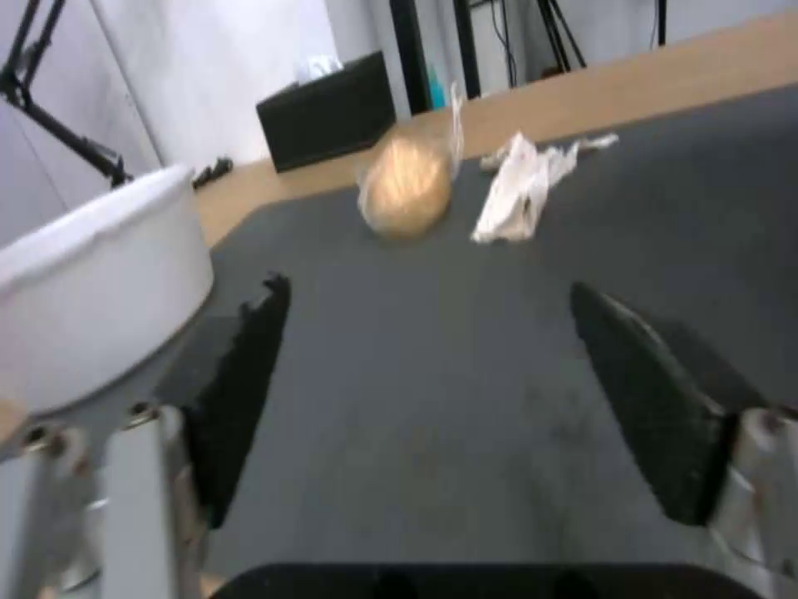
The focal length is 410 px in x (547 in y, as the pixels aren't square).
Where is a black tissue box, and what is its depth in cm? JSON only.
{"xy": [328, 109], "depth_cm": 66.4}
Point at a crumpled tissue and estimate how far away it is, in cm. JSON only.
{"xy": [519, 187], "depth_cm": 33.8}
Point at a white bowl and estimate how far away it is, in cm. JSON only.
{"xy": [91, 274], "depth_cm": 30.8}
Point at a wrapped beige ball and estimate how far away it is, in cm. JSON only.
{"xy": [407, 187], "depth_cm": 36.2}
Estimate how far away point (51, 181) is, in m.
1.118
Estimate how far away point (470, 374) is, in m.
0.231
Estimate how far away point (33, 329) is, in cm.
30.3
